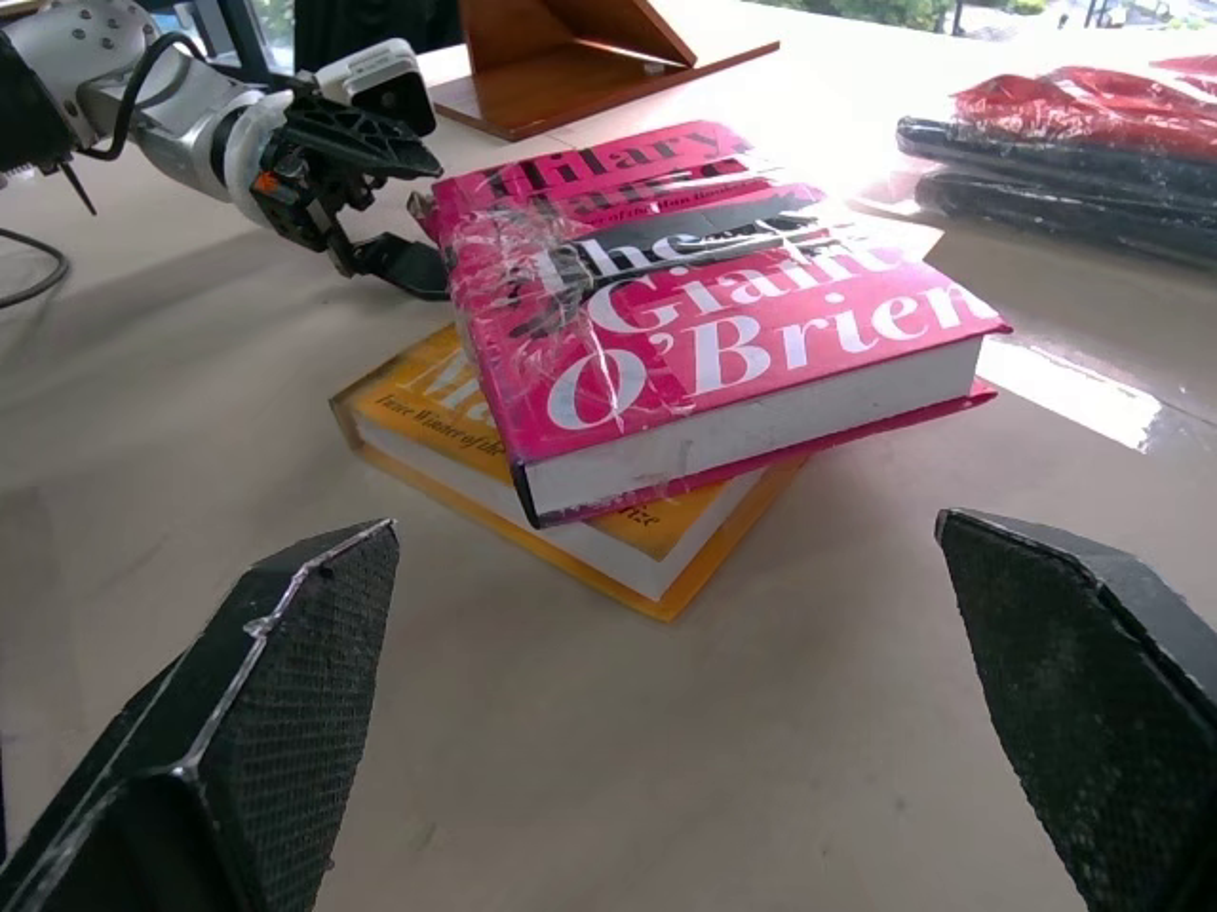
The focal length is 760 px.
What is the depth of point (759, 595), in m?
0.215
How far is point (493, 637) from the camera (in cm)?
21.7
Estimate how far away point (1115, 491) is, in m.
0.226
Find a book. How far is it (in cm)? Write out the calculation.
Location: (681, 322)
Endpoints: (474, 362), (897, 241)
Apparent size = √((897 - 474)² + (362 - 241)²) = 440 px
Physical size ≈ 14.7 cm
Depth = focal length · physical size / apparent size = 760 · 14.7 / 440 = 25.4 cm
